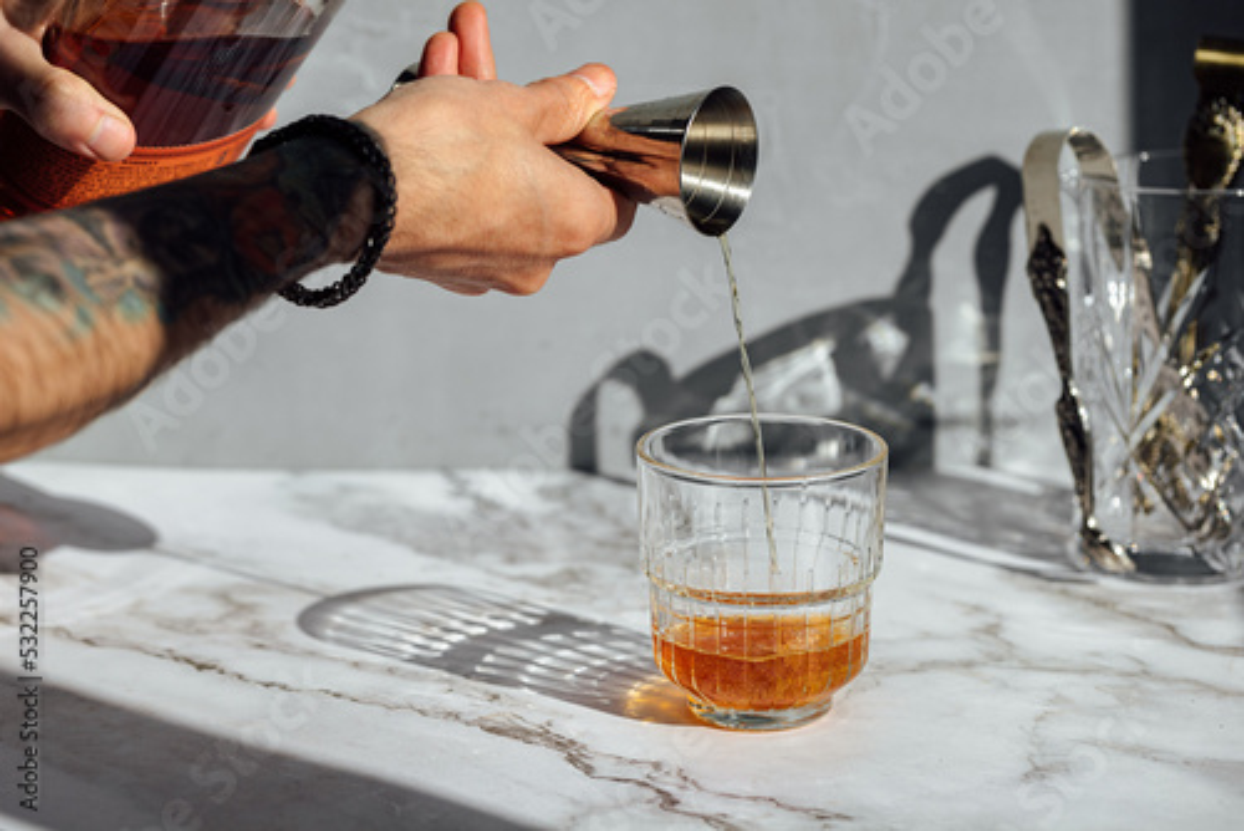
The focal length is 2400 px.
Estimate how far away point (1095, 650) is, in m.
0.894
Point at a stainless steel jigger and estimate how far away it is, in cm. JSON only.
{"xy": [675, 155], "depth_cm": 81.0}
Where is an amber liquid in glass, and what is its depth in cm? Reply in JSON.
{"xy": [762, 658], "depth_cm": 80.4}
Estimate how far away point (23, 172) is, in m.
0.839
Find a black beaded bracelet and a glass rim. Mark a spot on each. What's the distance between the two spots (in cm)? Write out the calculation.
Black beaded bracelet: at (381, 202), depth ≈ 73.8 cm
Glass rim: at (762, 478), depth ≈ 79.8 cm
Gap in the image plane ≈ 14.8 cm
Depth gap = 79.8 − 73.8 = 6.0 cm
Straight-line distance = √(gap in the image plane² + depth gap²) = √(14.8² + 6.0²) = 16.0 cm
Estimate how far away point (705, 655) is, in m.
0.810
